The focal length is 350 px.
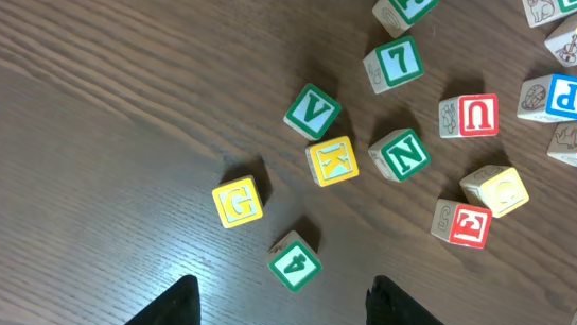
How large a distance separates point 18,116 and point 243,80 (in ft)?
0.58

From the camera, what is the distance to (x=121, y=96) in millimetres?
267

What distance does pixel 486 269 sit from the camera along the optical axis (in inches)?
11.55

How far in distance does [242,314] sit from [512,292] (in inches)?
9.19

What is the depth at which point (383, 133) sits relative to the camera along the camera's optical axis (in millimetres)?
283

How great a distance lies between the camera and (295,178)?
10.99 inches

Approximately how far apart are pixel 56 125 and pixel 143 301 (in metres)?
0.16

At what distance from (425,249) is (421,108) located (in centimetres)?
11.7

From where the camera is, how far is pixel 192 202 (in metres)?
0.27

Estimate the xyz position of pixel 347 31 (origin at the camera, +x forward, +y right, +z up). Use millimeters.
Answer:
(278, 47, 104)

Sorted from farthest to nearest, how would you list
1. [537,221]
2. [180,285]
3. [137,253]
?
[537,221] → [137,253] → [180,285]

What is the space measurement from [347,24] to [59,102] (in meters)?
0.23

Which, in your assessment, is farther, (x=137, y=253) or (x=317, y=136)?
(x=137, y=253)

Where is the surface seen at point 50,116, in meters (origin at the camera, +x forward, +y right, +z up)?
(0.264, -0.186, 0.036)

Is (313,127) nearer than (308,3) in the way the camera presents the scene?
Yes

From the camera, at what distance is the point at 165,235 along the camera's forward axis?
10.78 inches

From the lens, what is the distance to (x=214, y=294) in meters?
0.28

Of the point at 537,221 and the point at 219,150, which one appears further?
the point at 537,221

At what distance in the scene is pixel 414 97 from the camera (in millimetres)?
283

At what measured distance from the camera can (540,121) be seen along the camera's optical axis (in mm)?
291

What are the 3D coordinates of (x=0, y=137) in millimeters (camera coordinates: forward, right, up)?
(262, -225, 19)

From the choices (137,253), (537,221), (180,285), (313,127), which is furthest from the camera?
(537,221)

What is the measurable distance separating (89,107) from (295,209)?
181 millimetres
